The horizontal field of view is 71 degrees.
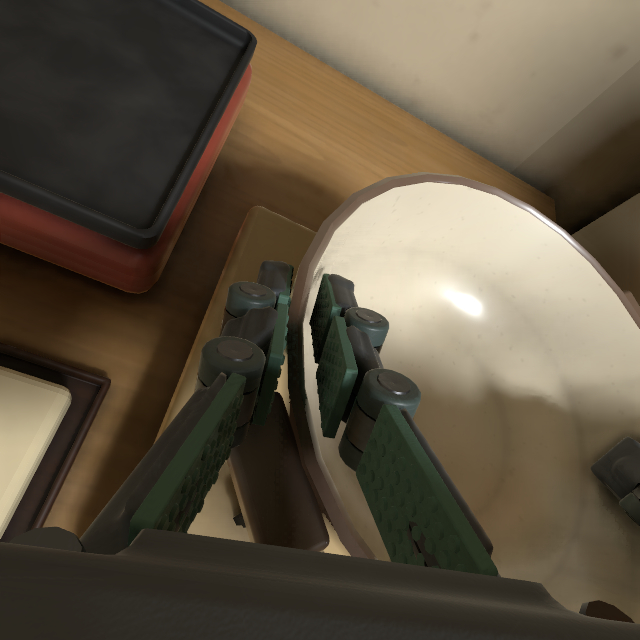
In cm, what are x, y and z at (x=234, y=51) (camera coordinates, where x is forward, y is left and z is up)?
(35.6, 6.8, 21.5)

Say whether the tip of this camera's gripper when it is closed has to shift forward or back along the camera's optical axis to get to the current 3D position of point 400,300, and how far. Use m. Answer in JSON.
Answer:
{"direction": "forward", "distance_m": 0.089}

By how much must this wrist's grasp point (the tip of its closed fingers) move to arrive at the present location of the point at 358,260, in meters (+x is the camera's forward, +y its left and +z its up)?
(0.067, -0.027, 0.030)

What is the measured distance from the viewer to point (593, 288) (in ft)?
0.80

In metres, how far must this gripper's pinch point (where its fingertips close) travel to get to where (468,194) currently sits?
0.12

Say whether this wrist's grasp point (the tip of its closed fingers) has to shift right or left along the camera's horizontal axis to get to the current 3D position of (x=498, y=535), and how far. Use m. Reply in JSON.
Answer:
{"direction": "right", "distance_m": 0.096}

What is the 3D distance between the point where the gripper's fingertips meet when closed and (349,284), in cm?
2.3

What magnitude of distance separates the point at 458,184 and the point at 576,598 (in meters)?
0.19

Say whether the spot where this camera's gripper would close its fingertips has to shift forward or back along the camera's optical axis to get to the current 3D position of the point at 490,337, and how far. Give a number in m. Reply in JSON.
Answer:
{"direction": "forward", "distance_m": 0.103}

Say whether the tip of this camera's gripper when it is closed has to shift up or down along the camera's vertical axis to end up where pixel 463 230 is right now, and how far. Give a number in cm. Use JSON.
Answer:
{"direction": "up", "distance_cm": 4.8}

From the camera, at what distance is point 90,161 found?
0.867 feet

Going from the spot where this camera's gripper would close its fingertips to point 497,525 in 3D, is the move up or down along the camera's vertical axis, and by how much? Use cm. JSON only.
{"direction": "down", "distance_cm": 10.6}

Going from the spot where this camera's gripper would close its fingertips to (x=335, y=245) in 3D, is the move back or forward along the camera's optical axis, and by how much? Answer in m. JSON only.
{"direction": "forward", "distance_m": 0.022}

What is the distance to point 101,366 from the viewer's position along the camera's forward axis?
0.29 m

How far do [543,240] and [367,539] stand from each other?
18.0 cm

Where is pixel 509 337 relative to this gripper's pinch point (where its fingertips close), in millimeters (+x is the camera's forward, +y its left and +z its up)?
(103, -123, -13)

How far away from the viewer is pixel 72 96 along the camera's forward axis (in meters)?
0.28

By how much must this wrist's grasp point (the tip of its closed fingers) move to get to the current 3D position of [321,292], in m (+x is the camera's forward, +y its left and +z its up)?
(0.008, -0.007, 0.009)

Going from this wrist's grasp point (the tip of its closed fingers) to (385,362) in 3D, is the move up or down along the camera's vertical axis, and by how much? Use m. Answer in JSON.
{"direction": "down", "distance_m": 0.025}

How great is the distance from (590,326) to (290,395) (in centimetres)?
19.7
